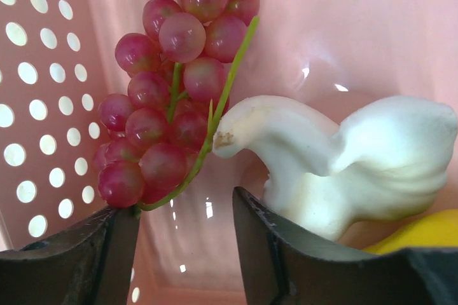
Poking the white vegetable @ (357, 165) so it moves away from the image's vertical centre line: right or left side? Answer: left
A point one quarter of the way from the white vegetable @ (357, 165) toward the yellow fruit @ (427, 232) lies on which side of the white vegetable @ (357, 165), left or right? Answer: right
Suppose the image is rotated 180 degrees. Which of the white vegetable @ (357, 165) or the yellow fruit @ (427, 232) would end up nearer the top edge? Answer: the yellow fruit
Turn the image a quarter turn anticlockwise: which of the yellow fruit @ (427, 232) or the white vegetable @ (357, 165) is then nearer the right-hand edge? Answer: the yellow fruit
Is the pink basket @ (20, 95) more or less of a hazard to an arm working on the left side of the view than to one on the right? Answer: more
